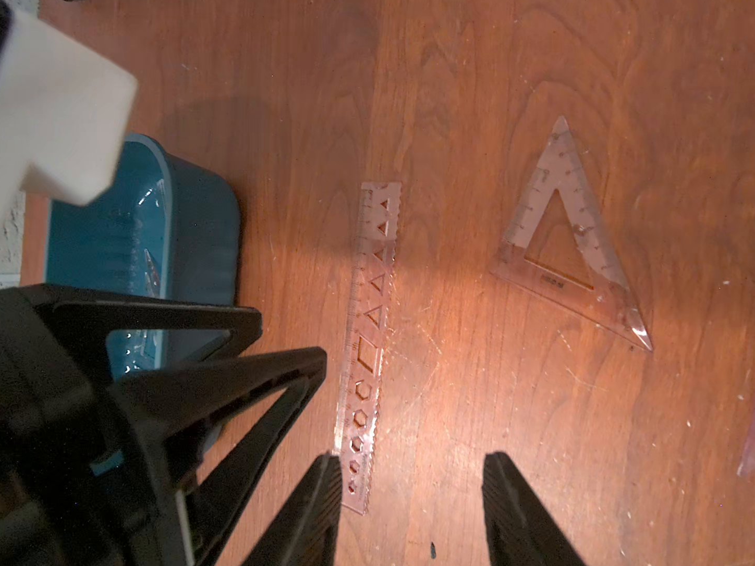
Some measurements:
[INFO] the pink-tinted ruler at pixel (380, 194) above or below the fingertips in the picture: above
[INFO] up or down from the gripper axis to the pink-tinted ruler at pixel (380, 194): up
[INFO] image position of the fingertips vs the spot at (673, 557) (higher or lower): higher
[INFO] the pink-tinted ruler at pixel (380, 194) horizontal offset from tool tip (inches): 1.0 left
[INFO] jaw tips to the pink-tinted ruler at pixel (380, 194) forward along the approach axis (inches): 6.6
